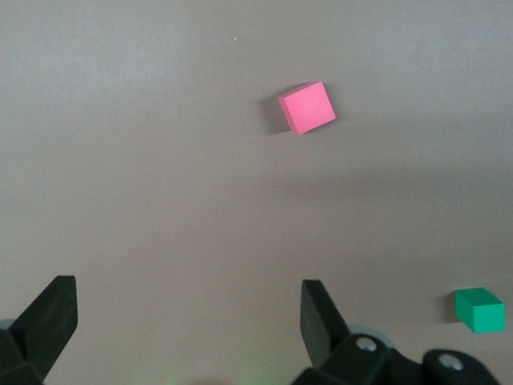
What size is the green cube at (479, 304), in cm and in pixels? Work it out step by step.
Actual size ≈ 7.3 cm
Edges: (478, 287), (481, 333)
Size in pixels = √((481 − 478)² + (333 − 287)²) = 46 px
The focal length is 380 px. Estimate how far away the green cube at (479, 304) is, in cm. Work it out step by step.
Depth = focal length × actual size ÷ size in pixels = 380 × 7.3 ÷ 46 = 60.3 cm
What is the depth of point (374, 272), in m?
0.661
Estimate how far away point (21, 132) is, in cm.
63.2
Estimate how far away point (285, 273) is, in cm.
66.6
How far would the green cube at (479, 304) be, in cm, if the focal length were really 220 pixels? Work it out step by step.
Depth = focal length × actual size ÷ size in pixels = 220 × 7.3 ÷ 46 = 34.9 cm
